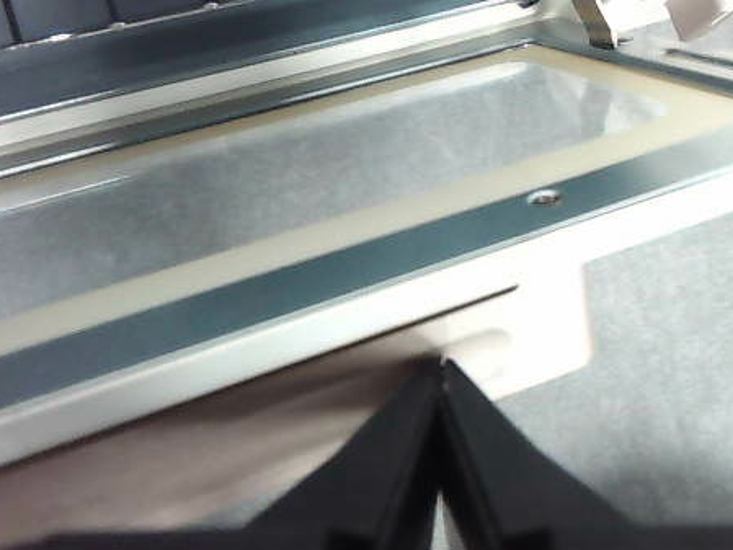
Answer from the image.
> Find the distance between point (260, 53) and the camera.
27.3 centimetres.
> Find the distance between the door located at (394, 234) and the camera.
13.1 centimetres.
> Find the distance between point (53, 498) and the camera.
12.3 centimetres.
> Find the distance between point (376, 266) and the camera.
12.1 centimetres.
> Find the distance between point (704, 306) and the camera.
31.0 centimetres.
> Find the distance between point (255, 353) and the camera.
11.4 centimetres.
